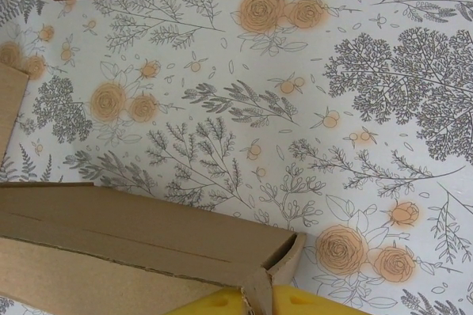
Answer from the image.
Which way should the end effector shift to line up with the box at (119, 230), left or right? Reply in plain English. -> In this image, the box at (119, 230) sits on the gripper's left.
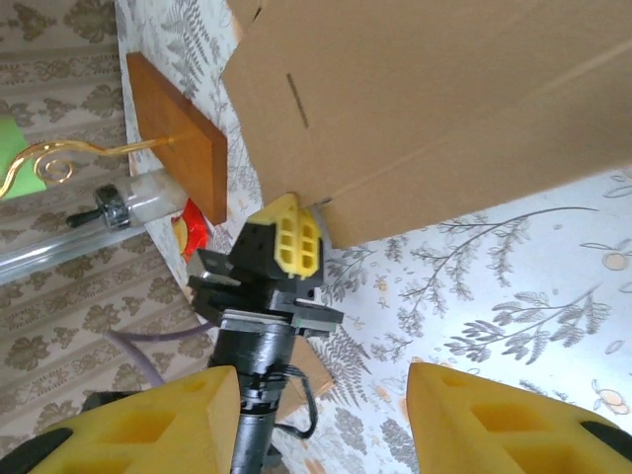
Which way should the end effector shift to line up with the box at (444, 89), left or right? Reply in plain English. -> In this image, the box at (444, 89) sits on the gripper's right.
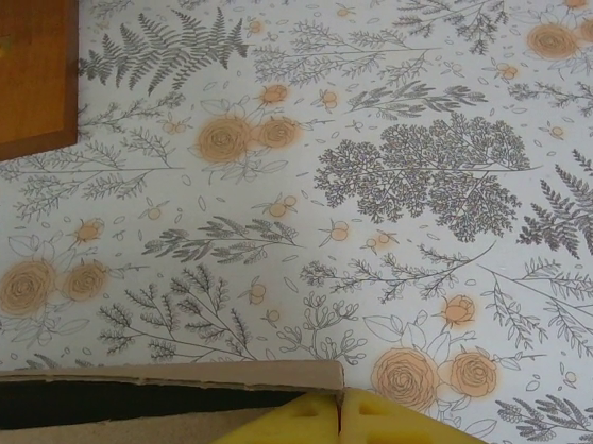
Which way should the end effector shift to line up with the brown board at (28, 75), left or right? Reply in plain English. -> In this image, the brown board at (28, 75) sits on the gripper's left.
